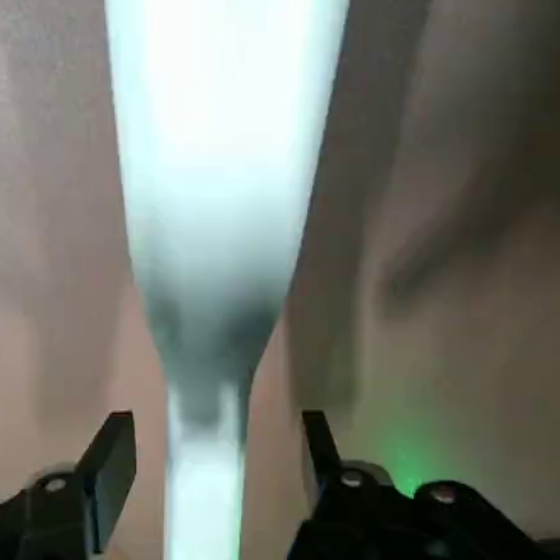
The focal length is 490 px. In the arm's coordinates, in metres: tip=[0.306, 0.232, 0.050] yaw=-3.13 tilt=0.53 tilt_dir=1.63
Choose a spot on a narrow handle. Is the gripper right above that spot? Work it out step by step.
Narrow handle: at (205, 457)
Spot straight below the gripper: (221, 429)
Offset right in the picture ≈ -0.004 m
Offset up in the picture ≈ 0.010 m (measured in the arm's xy plane; from this camera angle, the point appears below the landing spot)
Picture right, in the arm's axes = (cos(yaw), sin(yaw)) = (cos(-3.13), sin(-3.13)) = (-1.000, -0.012)
Picture up, in the arm's axes = (-sin(yaw), cos(yaw)) = (0.012, -1.000)
Move = offset right × picture right + offset up × picture up = -0.004 × (-1.000, -0.012) + 0.010 × (0.012, -1.000) = (0.004, -0.010) m
Target = tip + move = (0.306, 0.232) + (0.004, -0.010) = (0.310, 0.222) m
Distance to move = √(0.004² + (-0.010)²) = 0.011 m
Lined up (within 0.02 m)? 0.011 < 0.02, so yes
